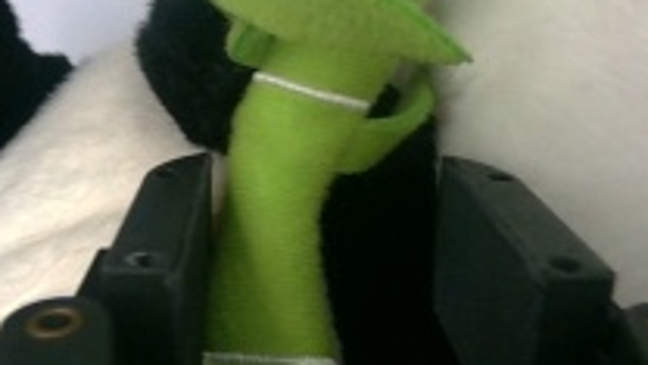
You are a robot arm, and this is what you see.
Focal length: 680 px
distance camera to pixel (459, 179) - 10.0 centimeters.
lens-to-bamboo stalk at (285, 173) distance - 9.8 centimeters.
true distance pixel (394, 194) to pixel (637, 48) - 4.7 centimeters.
